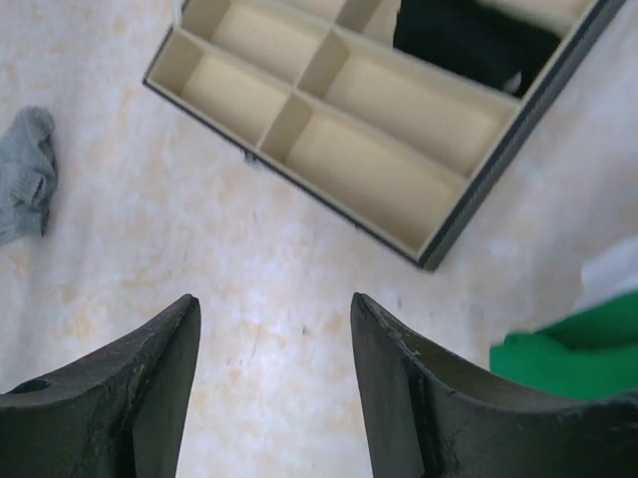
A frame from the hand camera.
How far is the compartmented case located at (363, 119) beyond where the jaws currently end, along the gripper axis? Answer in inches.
The compartmented case located at (363, 119): 9.3 in.

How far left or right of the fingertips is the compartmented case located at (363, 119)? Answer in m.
Estimate: 0.069 m to the right.

